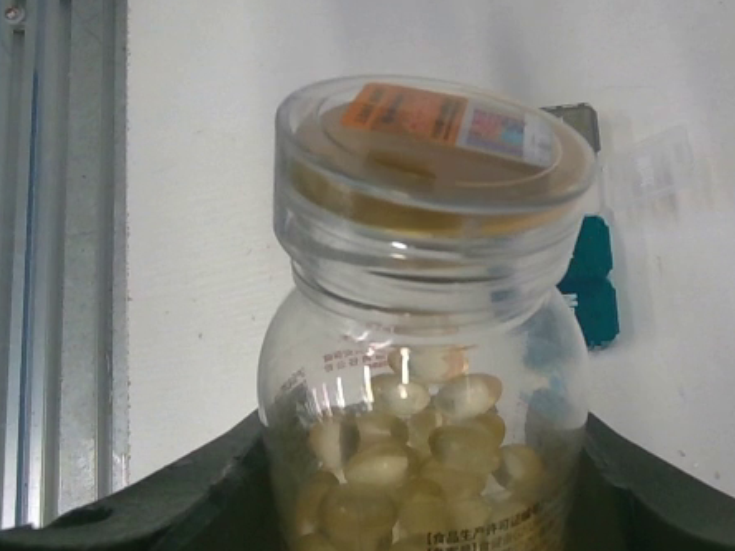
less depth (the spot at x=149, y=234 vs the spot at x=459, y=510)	The spot at x=459, y=510.
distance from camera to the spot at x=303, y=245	76 mm.
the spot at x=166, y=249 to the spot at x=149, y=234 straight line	14 mm.
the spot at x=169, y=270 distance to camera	350 mm.
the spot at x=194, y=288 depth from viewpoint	343 mm.
